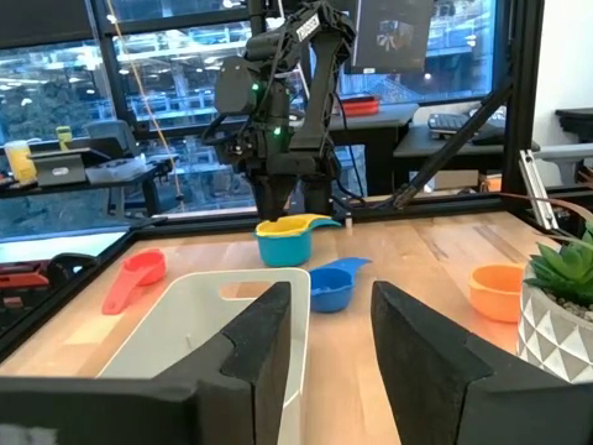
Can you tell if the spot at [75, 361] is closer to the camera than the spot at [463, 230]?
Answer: Yes.
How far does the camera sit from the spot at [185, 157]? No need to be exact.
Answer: 3.4 m.
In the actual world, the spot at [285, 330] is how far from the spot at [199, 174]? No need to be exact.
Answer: 3.5 m.
